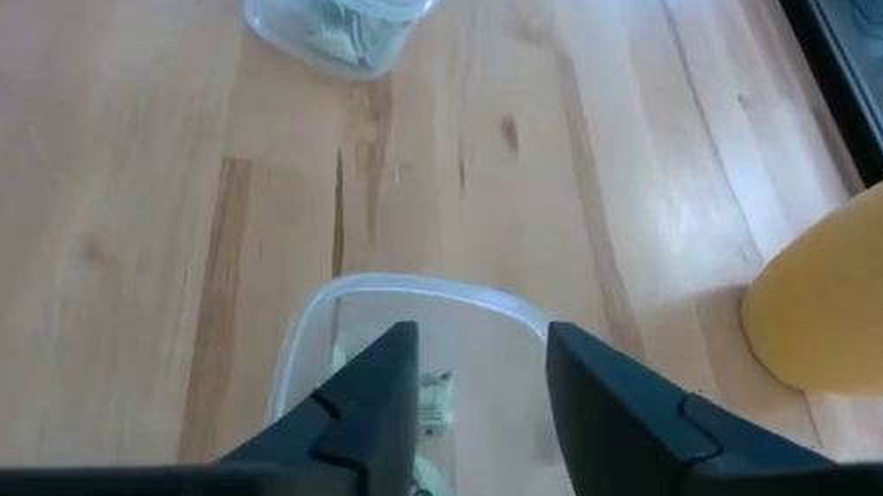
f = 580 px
With 0.074 m more along my pointing direction, would I still be short of the orange cup? yes
Work out how far left or right the orange cup is from the claw. right 0.153 m
